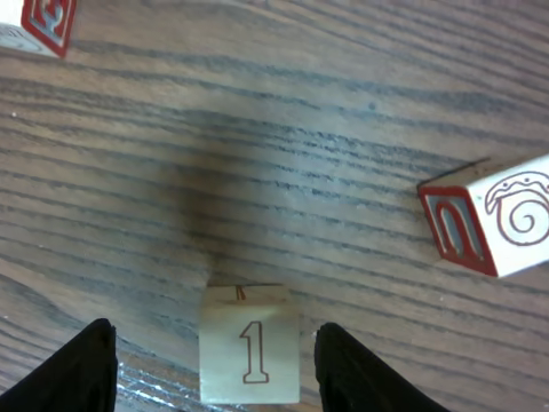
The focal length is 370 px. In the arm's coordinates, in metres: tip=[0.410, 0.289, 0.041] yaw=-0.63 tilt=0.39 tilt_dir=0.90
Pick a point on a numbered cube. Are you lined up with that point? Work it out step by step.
Numbered cube: at (504, 207)
Going straight down, the gripper lands at: (224, 322)
Gap right in the picture ≈ 0.080 m
Gap up in the picture ≈ 0.034 m
Picture right, in the arm's axes = (cos(yaw), sin(yaw)) = (cos(-0.63), sin(-0.63)) = (0.808, -0.589)
Picture up, in the arm's axes = (-sin(yaw), cos(yaw)) = (0.589, 0.808)
Move = gap right × picture right + gap up × picture up = 0.080 × (0.808, -0.589) + 0.034 × (0.589, 0.808) = (0.085, -0.020) m
New position = tip + move = (0.410, 0.289) + (0.085, -0.020) = (0.495, 0.269) m
Distance to move = √(0.085² + (-0.020)²) = 0.087 m
Lined up (within 0.02 m)? 0.087 ≥ 0.02, so no
